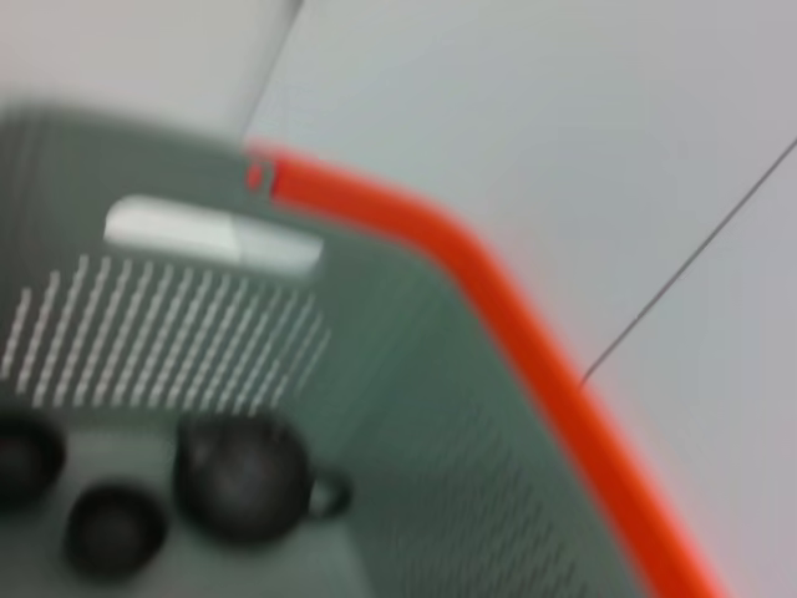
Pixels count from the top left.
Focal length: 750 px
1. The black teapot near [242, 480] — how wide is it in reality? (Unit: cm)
7.0 centimetres
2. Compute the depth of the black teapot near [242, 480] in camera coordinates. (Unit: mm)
412 millimetres
